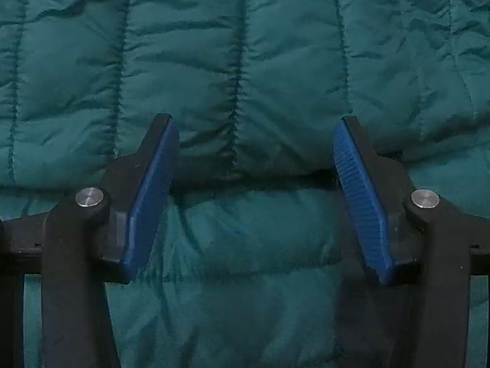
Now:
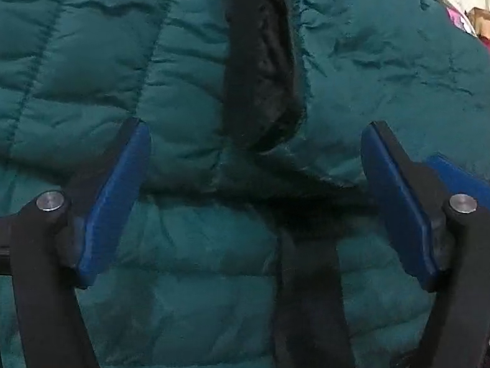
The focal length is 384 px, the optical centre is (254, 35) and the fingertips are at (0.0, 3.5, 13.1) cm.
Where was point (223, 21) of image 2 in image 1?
out of view
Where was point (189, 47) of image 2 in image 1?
[164, 21]
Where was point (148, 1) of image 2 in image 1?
out of view
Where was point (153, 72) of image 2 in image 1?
[128, 62]
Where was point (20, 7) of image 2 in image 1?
out of view
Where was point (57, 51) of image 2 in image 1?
[28, 70]
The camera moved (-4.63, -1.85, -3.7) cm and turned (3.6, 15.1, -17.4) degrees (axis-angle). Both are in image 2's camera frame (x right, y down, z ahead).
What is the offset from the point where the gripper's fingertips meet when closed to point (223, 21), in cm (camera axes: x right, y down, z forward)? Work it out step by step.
In image 1: out of view, so can't triangulate
Estimated depth ≈ 19.1 cm
Right of the camera = (x - centre x) · depth / focal length = (223 - 254) · 19.1 / 384 = -1.5 cm
Down from the camera = (y - centre y) · depth / focal length = (21 - 35) · 19.1 / 384 = -0.7 cm
From the fingertips = (right, down, depth) - fingertips = (-1.5, -0.7, 19.1) - (0.0, 3.5, 13.1) = (-1.5, -4.2, 6.0) cm
Between the fingers? no
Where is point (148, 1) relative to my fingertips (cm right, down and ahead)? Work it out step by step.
In image 1: out of view, so can't triangulate
Estimated depth ≈ 17.1 cm
Right of the camera ≈ -4.9 cm
Down from the camera ≈ -1.5 cm
From the fingertips = (right, down, depth) - fingertips = (-4.9, -1.5, 17.1) - (0.0, 3.5, 13.1) = (-4.9, -5.0, 4.0) cm
Between the fingers? no
